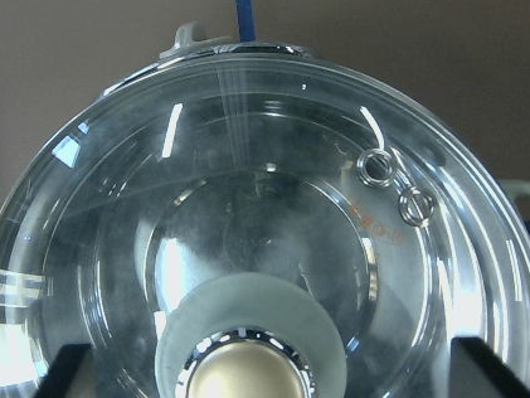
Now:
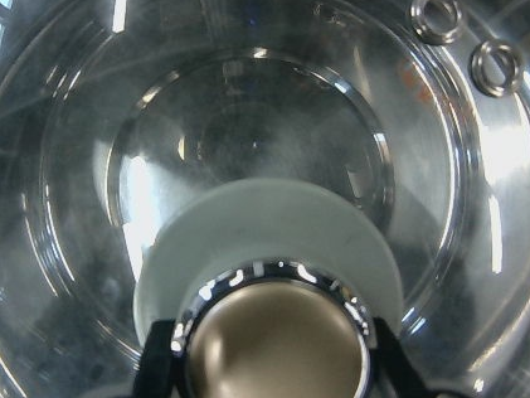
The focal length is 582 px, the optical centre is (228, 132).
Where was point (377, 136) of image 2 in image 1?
[363, 240]
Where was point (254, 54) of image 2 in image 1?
[267, 169]
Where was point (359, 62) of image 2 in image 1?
[349, 180]
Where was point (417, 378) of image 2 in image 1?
on the gripper
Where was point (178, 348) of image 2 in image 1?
[185, 377]
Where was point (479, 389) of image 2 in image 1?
out of view
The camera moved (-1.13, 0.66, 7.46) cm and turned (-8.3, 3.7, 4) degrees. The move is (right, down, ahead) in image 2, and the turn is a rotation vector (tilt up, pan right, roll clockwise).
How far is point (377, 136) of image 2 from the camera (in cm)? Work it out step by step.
Match in image 1: (363, 240)
Lens distortion: small
Without the rotation = (363, 240) rotated by (8.3, -3.7, -4) degrees = (326, 146)
Shift in x = 326 - 377 = -51 px
Pixels from centre = 326 - 228 = 98 px
Depth = (focal length · move right - pixels from centre · move ahead) / shift = (582 · (-1.13) - 98 · 7.46) / (-51) = (-657.66 - 731.08) / (-51) = -1388.74 / (-51) = 27.2 cm
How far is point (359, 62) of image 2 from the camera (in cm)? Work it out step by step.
Match in image 1: (349, 180)
Lens distortion: small
Without the rotation = (349, 180) rotated by (8.3, -3.7, -4) degrees = (310, 88)
Shift in x = 310 - 359 = -49 px
Pixels from centre = 310 - 228 = 82 px
Depth = (focal length · move right - pixels from centre · move ahead) / shift = (582 · (-1.13) - 82 · 7.46) / (-49) = (-657.66 - 611.72) / (-49) = -1269.38 / (-49) = 25.9 cm
